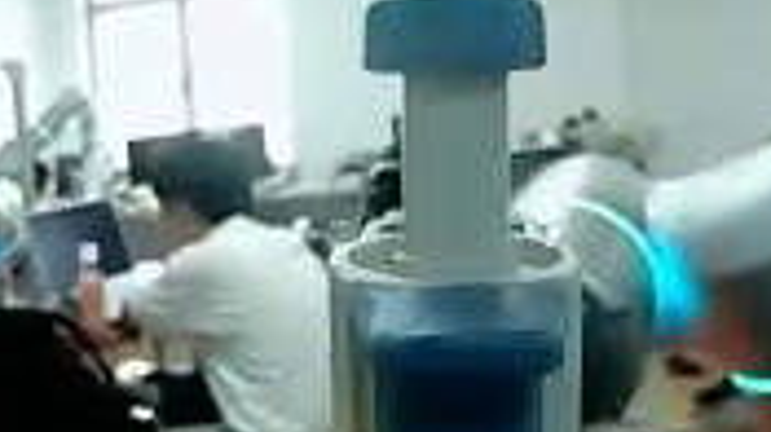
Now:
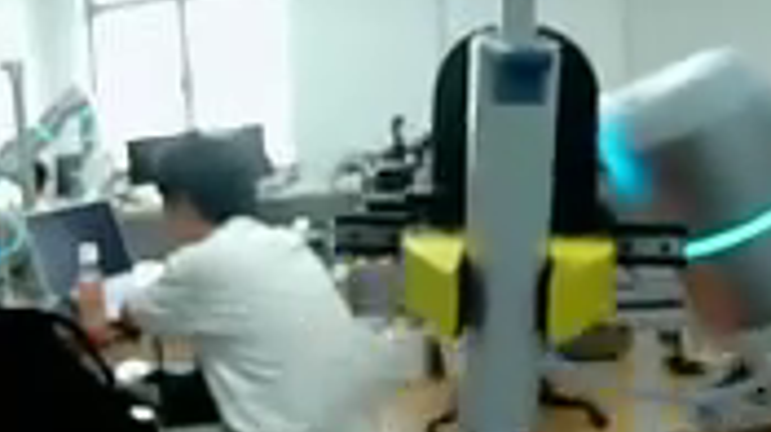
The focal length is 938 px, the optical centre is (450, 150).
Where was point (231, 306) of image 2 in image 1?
[231, 306]
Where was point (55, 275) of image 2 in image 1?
[55, 275]
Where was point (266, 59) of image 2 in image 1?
[266, 59]
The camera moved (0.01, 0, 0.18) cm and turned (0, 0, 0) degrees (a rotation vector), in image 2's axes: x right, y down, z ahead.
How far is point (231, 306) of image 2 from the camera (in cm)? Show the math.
Same point in image 1: (231, 306)
Lens distortion: small
With the camera's turn undone = (231, 306) rotated by (0, 0, 0) degrees = (231, 306)
Disparity in x = 231 − 231 = 0 px, too small to triangulate
Depth ≈ 189.6 cm
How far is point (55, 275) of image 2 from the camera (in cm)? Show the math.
Same point in image 1: (55, 275)
Lens distortion: too large to triangulate
Depth ≈ 214.9 cm
